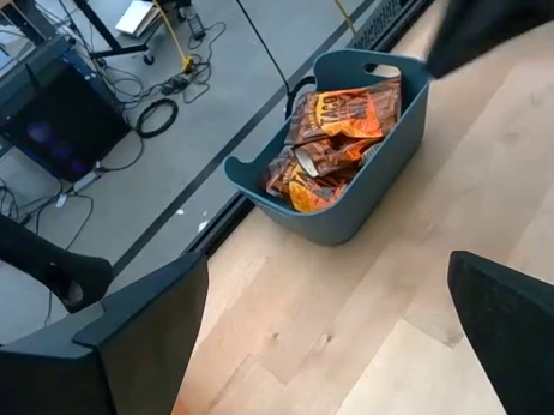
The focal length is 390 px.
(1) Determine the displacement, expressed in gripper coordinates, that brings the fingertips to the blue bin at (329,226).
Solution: right by 2.5 cm / down by 7.9 cm / forward by 22.2 cm
